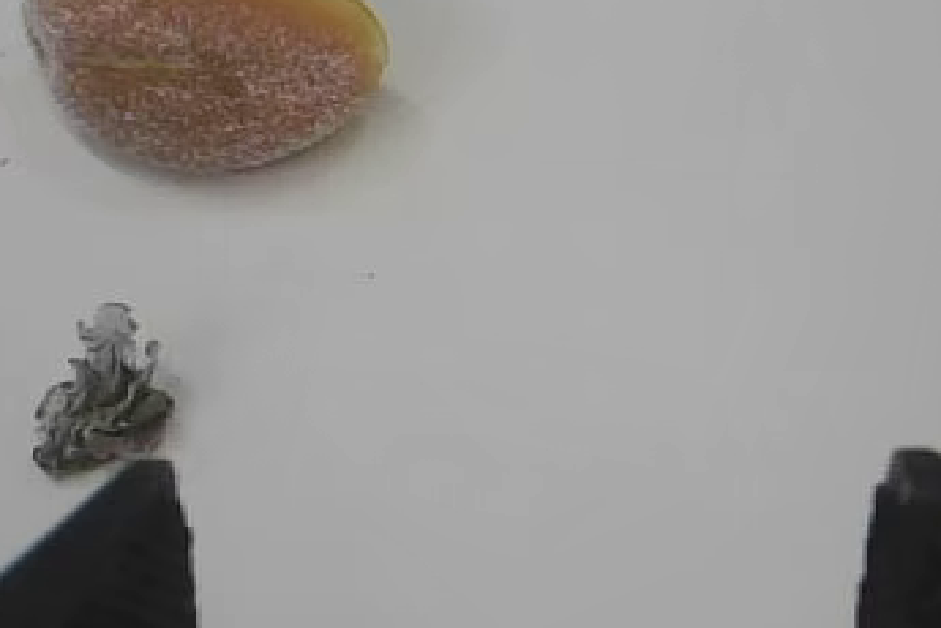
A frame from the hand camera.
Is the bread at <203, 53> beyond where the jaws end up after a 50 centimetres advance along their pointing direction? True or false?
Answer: False
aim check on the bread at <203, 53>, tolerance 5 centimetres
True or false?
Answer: False
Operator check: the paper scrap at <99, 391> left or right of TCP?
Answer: Left
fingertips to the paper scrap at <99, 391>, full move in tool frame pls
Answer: 10.9 centimetres left, 11.9 centimetres down, 21.0 centimetres forward
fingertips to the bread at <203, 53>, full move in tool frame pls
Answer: 8.7 centimetres left, 4.6 centimetres down, 27.7 centimetres forward
